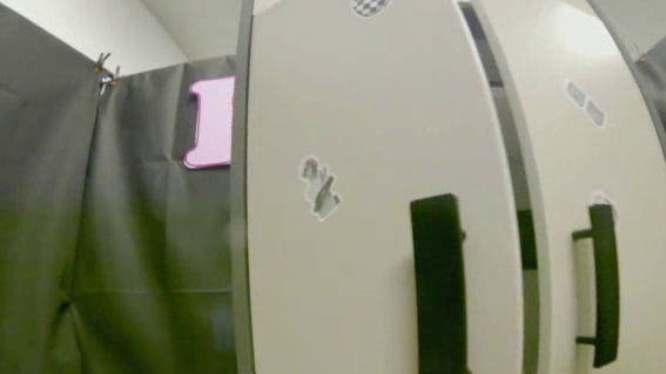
Looking at this photo, what's the depth of point (155, 175)? Answer: 104.5 cm
Estimate the distance between the camera and point (112, 354). Answer: 82.1 cm
How much greater is the camera distance to point (167, 20) than to point (107, 267)? Answer: 149.8 cm
How far is point (177, 108) from me, looking through this camera? Answer: 114.0 cm
